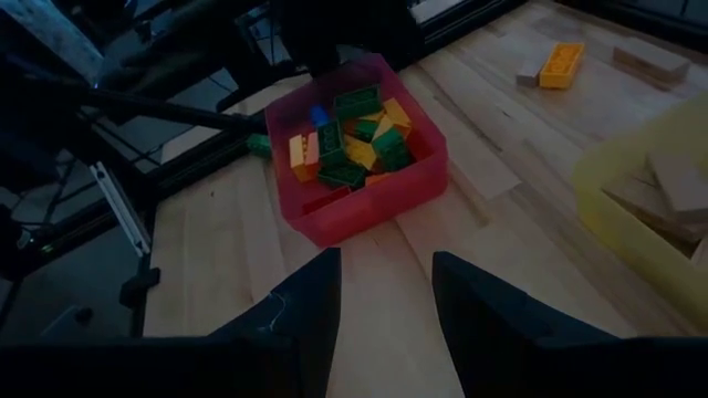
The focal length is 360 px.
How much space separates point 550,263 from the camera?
0.312m

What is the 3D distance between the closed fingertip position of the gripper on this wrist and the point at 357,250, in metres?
0.287

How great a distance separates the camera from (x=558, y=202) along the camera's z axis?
1.132 feet

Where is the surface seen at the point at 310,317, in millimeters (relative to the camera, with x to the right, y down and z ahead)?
(-9, 22, 66)

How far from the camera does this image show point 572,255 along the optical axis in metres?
0.310

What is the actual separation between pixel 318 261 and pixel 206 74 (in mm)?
895

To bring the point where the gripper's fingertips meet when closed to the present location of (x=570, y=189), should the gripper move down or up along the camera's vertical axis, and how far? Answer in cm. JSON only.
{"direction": "up", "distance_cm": 2.9}

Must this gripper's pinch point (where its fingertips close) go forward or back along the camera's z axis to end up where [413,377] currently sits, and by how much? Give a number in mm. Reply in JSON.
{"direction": "forward", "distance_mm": 186}

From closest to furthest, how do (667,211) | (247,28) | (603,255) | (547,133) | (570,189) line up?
(667,211), (603,255), (570,189), (547,133), (247,28)

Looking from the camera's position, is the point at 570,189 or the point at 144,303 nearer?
the point at 570,189

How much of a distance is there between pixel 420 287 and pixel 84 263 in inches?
96.95

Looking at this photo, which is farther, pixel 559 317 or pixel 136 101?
pixel 136 101

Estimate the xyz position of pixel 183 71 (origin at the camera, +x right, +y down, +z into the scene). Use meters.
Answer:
(-0.404, -0.301, 0.829)

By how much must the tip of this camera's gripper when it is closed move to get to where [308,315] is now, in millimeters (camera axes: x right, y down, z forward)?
(-20, 3, -43)

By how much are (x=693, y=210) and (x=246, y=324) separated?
326mm

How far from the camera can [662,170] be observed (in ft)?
0.945

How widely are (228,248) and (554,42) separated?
0.523 metres

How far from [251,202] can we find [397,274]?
25.4cm

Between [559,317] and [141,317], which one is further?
[141,317]

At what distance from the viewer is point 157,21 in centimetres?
90.1

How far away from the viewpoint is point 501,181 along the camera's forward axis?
383mm

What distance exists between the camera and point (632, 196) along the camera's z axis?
300 millimetres

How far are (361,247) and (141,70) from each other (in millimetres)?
785

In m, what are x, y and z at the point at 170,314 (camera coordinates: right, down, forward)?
(-0.225, 0.138, 0.433)

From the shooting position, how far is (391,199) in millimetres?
385

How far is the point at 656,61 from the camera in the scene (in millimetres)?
394

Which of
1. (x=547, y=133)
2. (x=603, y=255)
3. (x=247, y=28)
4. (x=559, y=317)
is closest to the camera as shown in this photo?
(x=559, y=317)
